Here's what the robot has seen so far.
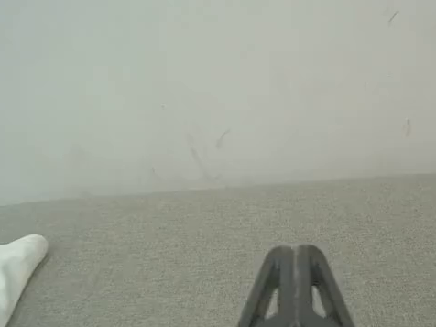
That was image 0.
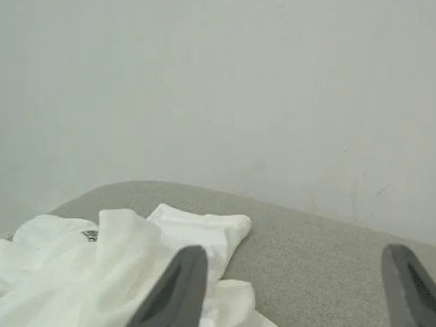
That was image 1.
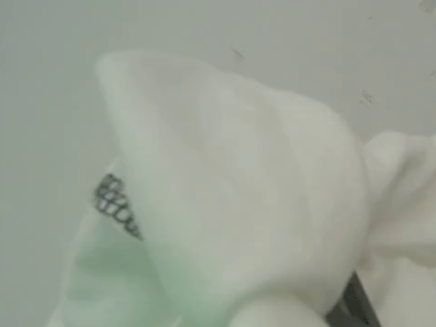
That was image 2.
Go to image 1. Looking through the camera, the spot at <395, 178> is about 0.578 m away.
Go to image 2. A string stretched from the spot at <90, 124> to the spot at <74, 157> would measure 0.032 m.
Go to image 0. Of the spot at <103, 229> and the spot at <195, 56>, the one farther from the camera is the spot at <195, 56>.
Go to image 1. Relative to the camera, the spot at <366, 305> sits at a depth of 0.330 m.
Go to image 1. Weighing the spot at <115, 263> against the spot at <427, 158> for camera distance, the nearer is the spot at <115, 263>.
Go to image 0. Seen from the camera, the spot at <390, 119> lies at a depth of 0.523 m.
